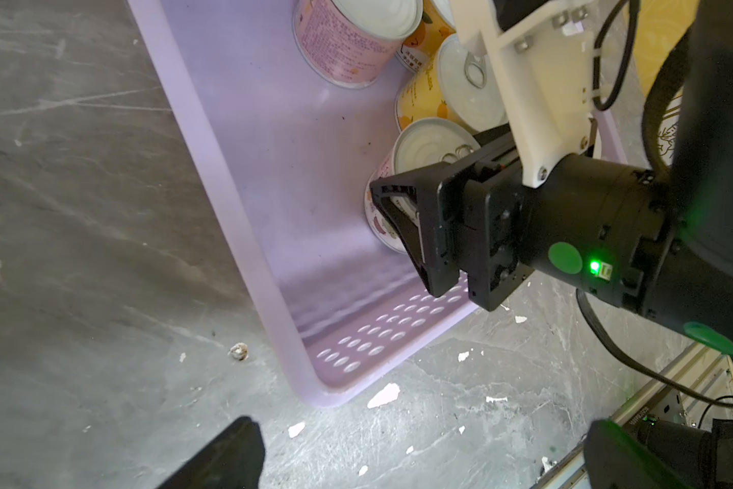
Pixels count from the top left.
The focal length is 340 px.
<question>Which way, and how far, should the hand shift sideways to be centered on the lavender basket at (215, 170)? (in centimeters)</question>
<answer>8.4 cm left.</answer>
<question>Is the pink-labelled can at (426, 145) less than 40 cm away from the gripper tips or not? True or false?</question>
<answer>true</answer>
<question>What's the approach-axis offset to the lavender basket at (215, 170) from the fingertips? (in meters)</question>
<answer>0.076 m from the fingertips.</answer>
